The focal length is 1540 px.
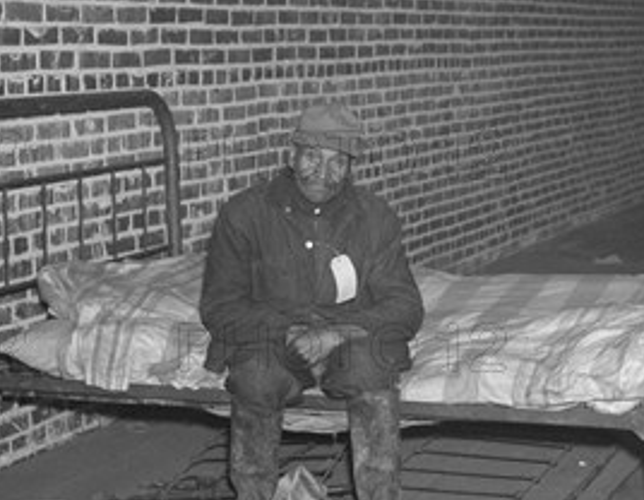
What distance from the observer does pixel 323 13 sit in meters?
8.22

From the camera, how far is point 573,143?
498 inches

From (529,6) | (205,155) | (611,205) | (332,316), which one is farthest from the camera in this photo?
(611,205)

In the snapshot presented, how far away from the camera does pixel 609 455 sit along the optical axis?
5.98m

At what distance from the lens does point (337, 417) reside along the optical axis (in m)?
5.31

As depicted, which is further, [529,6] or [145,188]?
[529,6]

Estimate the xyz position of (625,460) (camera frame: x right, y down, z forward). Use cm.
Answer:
(119, 82, 594)

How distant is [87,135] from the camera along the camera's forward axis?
6.20 m

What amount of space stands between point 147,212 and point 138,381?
5.11 feet

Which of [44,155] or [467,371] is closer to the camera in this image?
[467,371]

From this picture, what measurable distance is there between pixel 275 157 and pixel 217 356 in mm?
2873

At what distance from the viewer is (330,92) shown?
8364mm

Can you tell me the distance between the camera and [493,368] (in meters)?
4.97

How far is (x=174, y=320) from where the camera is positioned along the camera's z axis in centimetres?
537

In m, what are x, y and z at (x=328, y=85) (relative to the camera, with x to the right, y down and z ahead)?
(0.03, -0.88, 8.32)

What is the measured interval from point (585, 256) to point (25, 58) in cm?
644

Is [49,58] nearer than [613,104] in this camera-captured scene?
Yes

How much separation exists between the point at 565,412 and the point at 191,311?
1.41 m

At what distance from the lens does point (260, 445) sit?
193 inches

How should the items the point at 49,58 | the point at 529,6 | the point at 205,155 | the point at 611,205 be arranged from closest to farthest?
the point at 49,58 → the point at 205,155 → the point at 529,6 → the point at 611,205

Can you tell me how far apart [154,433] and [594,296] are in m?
1.92

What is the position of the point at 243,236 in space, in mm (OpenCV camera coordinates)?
(-249, -42, 4965)

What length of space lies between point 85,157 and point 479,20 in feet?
16.3
